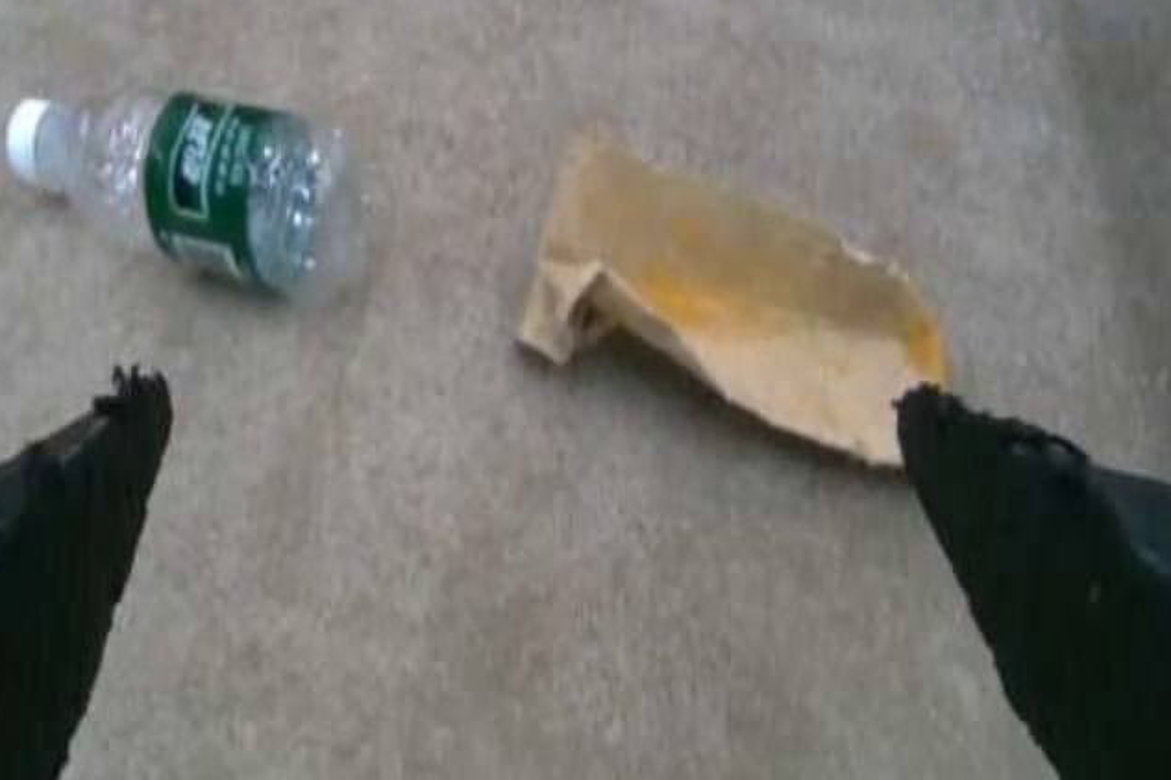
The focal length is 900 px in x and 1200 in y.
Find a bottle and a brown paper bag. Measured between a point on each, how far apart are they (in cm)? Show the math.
Bottle: at (226, 185), depth ≈ 37.5 cm
Brown paper bag: at (807, 329), depth ≈ 36.9 cm
Gap across the image ≈ 24.4 cm
Depth gap = 37.5 − 36.9 = 0.6 cm
Distance = √(gap across the image² + depth gap²) = √(24.4² + 0.6²) = 24.4 cm
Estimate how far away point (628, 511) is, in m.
0.37
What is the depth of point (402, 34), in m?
0.53
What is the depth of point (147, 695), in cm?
32.4
